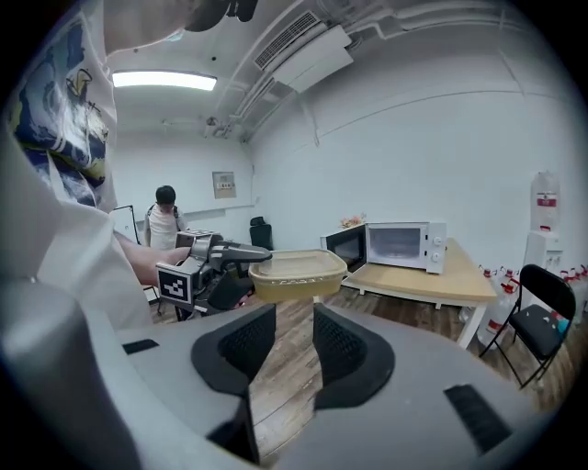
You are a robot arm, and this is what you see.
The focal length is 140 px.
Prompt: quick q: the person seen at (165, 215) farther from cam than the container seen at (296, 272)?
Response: Yep.

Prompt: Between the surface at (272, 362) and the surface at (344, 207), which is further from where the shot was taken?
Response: The surface at (344, 207).

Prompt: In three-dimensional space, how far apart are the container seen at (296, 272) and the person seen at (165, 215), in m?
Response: 1.45 m.

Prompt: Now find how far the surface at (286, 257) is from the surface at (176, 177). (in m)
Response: 2.86 m.

